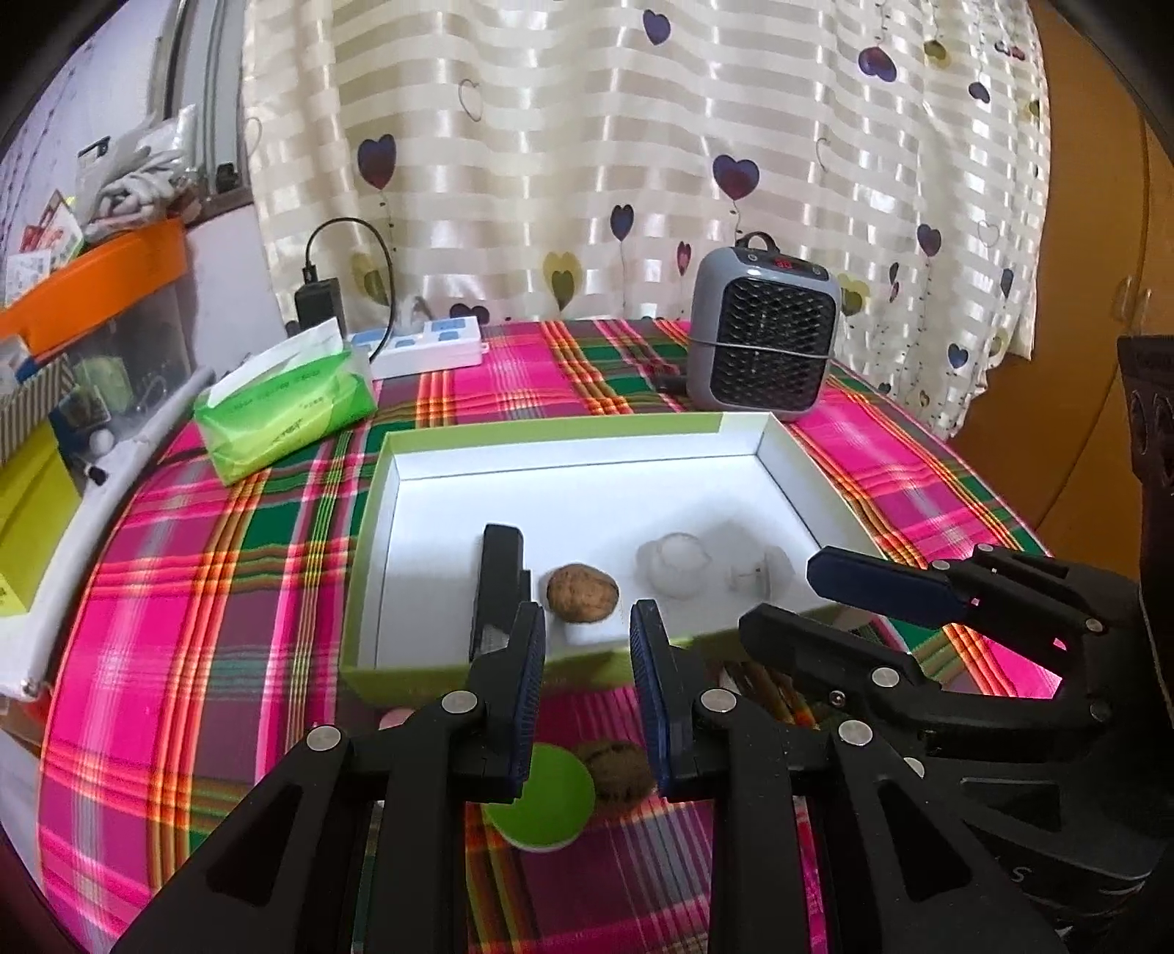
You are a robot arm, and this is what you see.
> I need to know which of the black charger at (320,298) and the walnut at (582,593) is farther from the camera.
The black charger.
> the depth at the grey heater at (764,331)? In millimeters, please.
Approximately 292 millimeters.
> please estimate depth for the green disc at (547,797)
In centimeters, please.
Approximately 11.2 centimeters.
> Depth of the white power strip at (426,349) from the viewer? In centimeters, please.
Approximately 37.1 centimeters.
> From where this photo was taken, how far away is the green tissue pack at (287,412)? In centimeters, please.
Approximately 26.6 centimeters.
